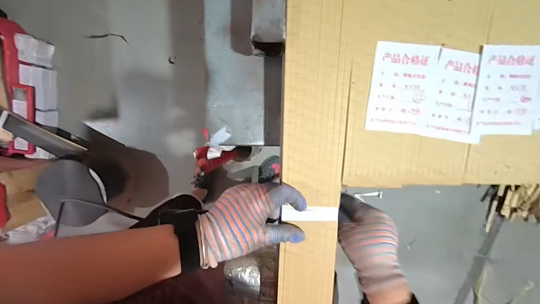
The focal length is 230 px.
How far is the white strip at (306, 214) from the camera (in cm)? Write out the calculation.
Edge pixels: (281, 213), (338, 215)
Physical span: about 7.9 cm
Span in the image = sqrt((338 - 281)^2 + (215 - 213)^2) = 57 px
Depth = focal length * physical span / span in the image = 230 * 7.9 / 57 = 31.9 cm
